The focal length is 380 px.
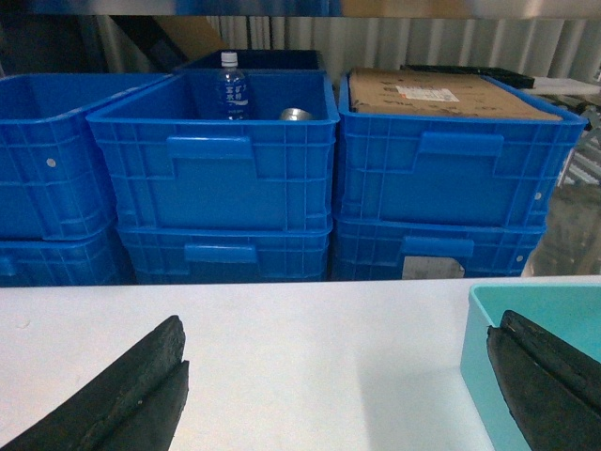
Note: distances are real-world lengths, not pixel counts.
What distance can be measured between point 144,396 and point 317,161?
16.98 inches

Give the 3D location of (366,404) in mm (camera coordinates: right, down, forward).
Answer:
(55, 164, 366)

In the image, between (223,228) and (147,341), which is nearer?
(147,341)

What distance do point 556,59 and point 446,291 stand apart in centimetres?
202.1

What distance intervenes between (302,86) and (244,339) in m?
0.60

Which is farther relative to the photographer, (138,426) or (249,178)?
(249,178)

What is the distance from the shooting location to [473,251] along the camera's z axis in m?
0.58

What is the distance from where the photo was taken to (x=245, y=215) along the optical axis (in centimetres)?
53.1

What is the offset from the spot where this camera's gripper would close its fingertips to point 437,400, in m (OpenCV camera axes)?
(0.116, 0.139, 0.270)

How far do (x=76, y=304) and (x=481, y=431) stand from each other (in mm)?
485

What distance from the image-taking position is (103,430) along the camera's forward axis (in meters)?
0.07

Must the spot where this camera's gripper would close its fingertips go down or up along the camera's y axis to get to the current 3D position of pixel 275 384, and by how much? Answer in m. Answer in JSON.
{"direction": "down", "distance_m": 0.130}

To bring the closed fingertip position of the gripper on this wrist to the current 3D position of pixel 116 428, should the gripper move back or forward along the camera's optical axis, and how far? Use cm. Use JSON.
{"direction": "back", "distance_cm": 2.4}

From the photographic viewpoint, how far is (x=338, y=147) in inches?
21.44

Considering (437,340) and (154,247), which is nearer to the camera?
(437,340)

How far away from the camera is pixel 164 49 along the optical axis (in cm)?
119.3

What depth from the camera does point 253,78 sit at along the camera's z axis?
826 millimetres

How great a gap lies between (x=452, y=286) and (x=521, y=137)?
0.22 metres

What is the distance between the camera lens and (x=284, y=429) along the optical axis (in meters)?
0.34

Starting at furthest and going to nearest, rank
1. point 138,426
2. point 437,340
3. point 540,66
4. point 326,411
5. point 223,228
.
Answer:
point 540,66 → point 223,228 → point 437,340 → point 326,411 → point 138,426

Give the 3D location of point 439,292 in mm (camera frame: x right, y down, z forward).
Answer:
(176, 77, 512)

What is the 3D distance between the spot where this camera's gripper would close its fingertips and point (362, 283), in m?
0.43

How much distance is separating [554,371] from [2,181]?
0.59m

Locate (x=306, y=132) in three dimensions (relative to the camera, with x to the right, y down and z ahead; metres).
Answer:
(-0.004, -0.127, 0.464)

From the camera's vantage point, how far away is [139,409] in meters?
0.08

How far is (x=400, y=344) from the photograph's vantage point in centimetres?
43.4

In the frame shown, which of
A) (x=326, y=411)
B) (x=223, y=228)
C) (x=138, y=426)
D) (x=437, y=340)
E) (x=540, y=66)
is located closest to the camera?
(x=138, y=426)
